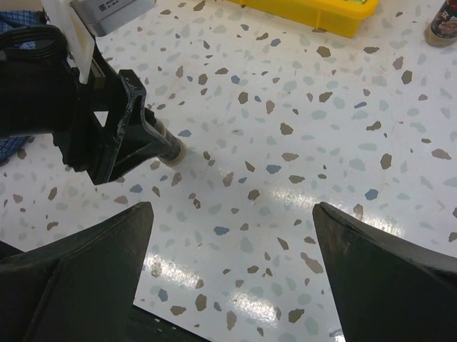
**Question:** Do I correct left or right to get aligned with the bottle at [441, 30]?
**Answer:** right

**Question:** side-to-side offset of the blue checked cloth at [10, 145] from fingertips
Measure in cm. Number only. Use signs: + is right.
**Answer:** -34.4

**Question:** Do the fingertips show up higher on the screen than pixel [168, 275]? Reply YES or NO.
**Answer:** YES.

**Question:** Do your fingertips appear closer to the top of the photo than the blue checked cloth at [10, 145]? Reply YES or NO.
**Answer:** NO.

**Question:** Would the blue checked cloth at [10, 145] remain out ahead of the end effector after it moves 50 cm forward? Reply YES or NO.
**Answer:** NO.

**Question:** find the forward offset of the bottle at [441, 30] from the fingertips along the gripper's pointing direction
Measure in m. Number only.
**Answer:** 0.274

